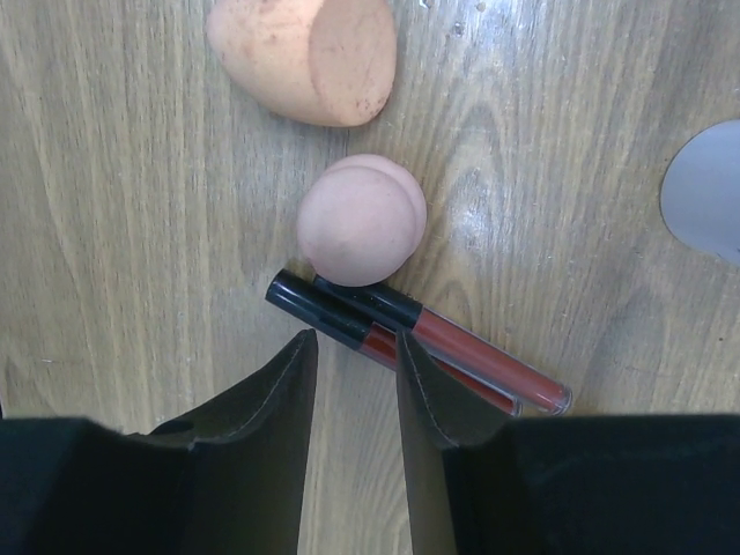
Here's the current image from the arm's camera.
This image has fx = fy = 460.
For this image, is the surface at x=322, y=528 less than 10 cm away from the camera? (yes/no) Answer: no
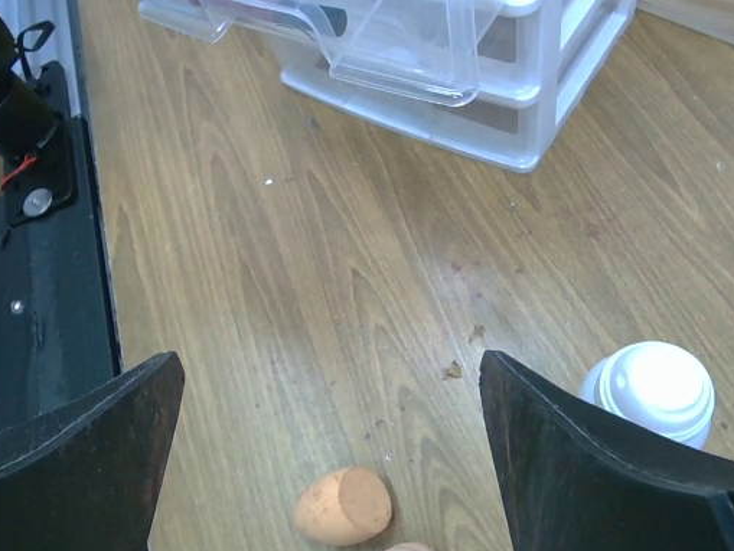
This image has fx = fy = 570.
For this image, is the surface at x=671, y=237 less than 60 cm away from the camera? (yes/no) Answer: yes
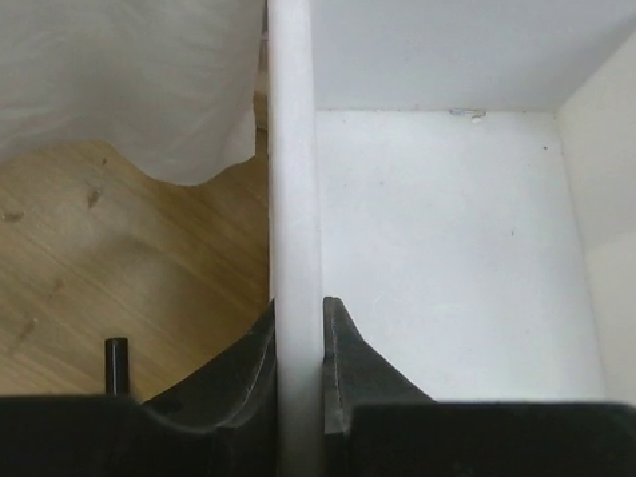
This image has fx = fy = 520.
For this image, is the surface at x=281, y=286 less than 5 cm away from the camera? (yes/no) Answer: no
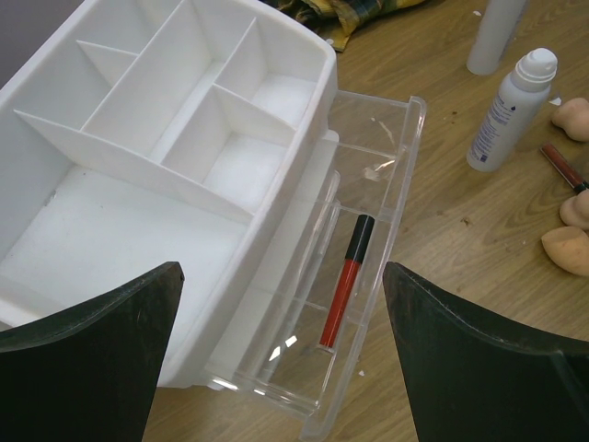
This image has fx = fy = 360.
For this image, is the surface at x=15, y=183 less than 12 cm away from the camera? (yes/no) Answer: no
